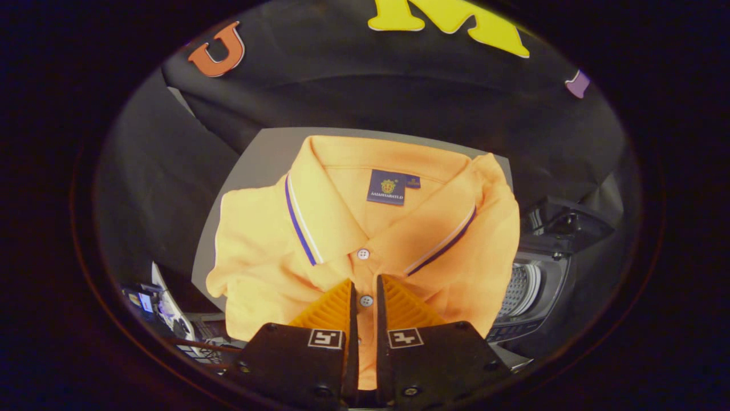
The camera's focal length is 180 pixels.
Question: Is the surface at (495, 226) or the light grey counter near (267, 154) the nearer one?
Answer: The surface at (495, 226), it seems.

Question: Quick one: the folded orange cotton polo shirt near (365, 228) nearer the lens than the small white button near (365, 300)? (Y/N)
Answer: N

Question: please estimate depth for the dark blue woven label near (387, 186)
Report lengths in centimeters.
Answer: That's 16.1 cm.

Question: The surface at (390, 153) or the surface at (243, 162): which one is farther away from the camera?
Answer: That would be the surface at (243, 162).

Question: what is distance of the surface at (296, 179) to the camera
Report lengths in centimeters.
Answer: I'd say 15.6 cm.

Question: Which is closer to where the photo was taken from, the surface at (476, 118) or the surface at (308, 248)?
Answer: The surface at (308, 248) is closer to the camera.

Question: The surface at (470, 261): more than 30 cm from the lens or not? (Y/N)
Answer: N

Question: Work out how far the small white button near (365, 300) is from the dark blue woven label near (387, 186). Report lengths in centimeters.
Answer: Somewhere around 11.0 cm.

